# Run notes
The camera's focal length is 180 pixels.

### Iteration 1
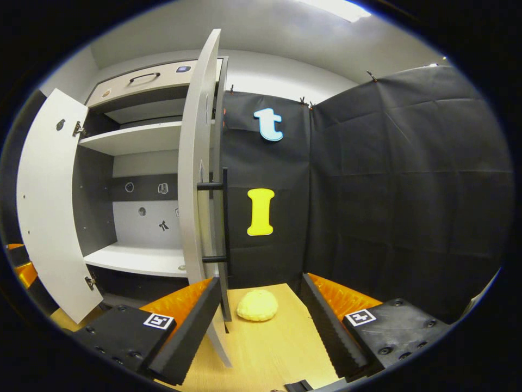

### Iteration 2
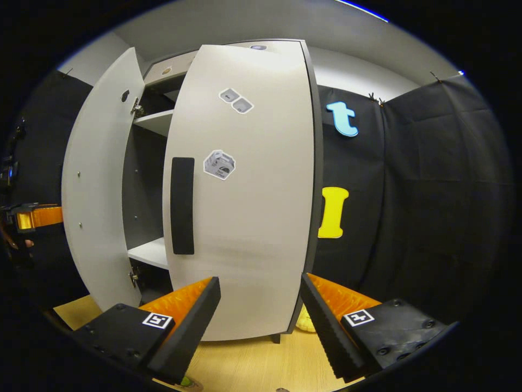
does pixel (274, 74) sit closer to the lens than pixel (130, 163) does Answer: Yes.
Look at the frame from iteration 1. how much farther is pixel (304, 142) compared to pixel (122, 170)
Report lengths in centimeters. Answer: Approximately 66.7 centimetres.
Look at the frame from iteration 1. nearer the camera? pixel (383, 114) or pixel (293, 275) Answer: Pixel (383, 114).
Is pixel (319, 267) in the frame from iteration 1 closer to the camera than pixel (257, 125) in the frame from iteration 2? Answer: No.
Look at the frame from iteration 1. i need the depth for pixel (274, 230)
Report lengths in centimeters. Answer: Approximately 113.7 centimetres.
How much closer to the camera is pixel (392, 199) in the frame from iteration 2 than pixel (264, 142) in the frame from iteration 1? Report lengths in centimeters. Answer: 29.1 centimetres.
